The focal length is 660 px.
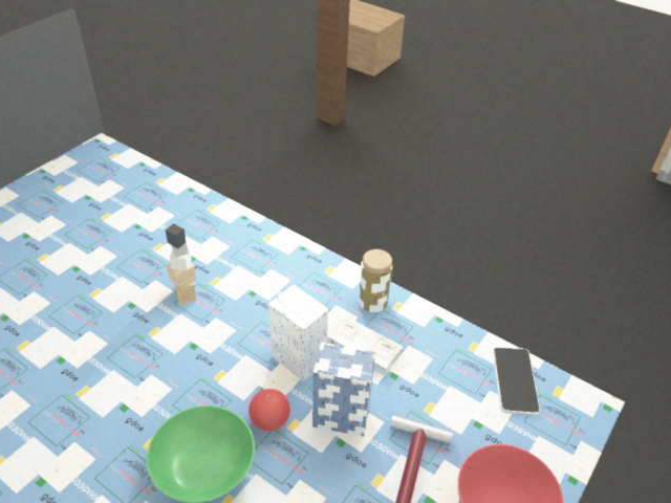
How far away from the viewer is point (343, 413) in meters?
1.154

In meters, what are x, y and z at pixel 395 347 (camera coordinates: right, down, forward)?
(0.120, 0.192, 1.312)

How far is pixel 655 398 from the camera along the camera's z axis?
2363 mm

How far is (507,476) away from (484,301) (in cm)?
159.3

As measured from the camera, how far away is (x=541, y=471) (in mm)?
1100

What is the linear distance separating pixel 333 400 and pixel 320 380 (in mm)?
56

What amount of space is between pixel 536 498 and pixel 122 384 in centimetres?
77.7

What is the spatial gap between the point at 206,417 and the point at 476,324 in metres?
1.617

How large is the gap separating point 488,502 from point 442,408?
19.3cm

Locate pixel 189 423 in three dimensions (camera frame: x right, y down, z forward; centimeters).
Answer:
(-26.1, 30.8, 117.1)

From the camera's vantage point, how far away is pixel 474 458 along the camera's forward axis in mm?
1111

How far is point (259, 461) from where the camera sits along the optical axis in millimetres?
1150

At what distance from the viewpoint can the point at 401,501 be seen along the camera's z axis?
1.080m

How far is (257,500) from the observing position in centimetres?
109.9

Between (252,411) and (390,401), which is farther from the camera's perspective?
(390,401)

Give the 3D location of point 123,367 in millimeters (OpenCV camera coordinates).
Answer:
(-417, 228, 1286)

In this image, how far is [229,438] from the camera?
116.7cm

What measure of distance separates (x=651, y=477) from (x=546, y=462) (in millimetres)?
1223

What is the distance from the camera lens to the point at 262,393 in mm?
1174
